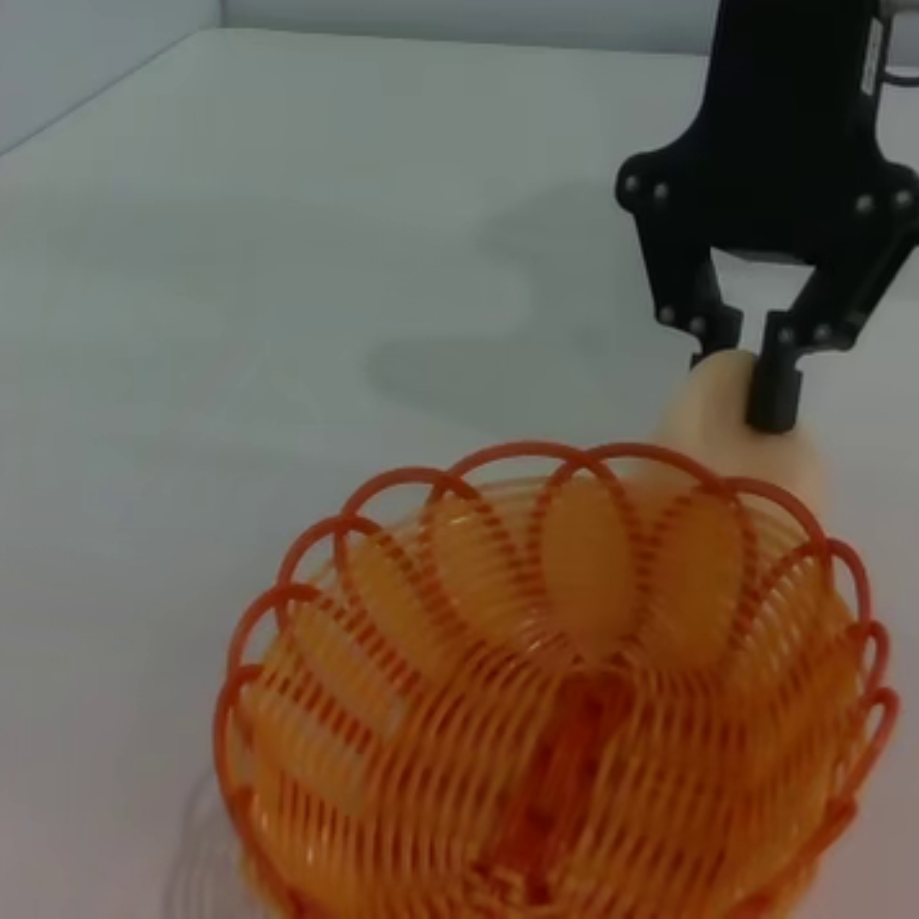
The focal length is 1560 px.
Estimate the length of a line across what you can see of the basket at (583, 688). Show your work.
Actual span ≈ 14.3 cm
Edges: (227, 680), (881, 680)
Span in pixels = 881 - 227 = 654 px
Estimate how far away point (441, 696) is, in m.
0.385
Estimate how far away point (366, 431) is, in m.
0.514
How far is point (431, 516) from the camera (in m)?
0.413
